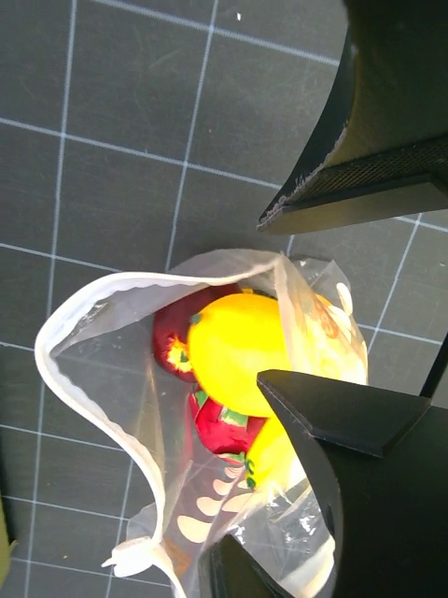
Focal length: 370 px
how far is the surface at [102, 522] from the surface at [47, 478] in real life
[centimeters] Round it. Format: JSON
{"answer_cm": 9}
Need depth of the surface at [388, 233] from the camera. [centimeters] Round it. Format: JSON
{"answer_cm": 34}
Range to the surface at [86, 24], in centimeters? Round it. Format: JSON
{"answer_cm": 29}
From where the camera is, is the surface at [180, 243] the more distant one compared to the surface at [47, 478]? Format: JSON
{"answer": false}
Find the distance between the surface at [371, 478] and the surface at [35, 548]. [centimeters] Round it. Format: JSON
{"answer_cm": 56}
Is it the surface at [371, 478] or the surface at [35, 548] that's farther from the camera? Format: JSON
{"answer": "surface at [35, 548]"}
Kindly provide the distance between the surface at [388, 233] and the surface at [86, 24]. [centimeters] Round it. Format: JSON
{"answer_cm": 31}
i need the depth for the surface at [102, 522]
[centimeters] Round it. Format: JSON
{"answer_cm": 45}
